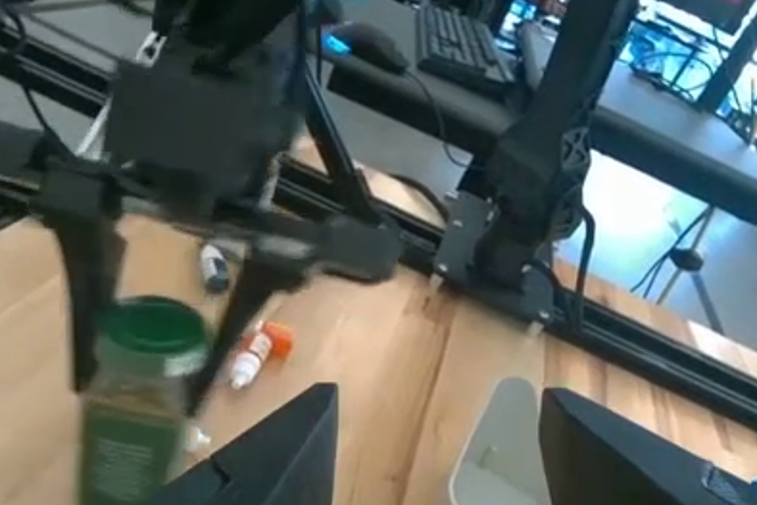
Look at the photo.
Say whether the lid at 152,329 is left of the gripper. (yes/no)
Yes
